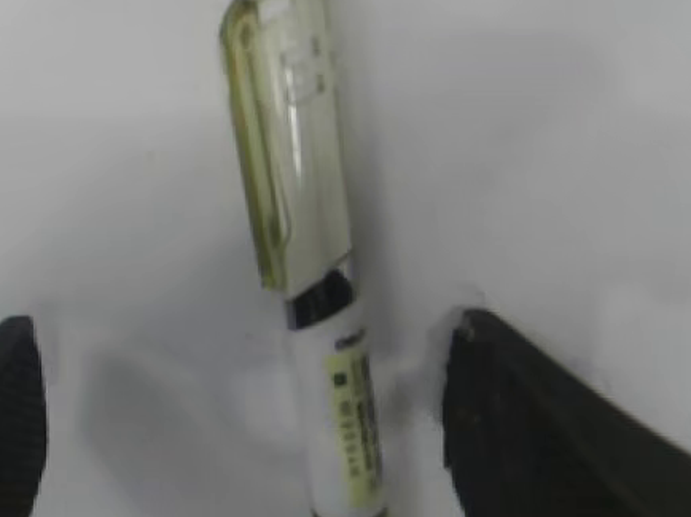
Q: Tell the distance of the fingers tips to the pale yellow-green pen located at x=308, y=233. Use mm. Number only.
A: 22
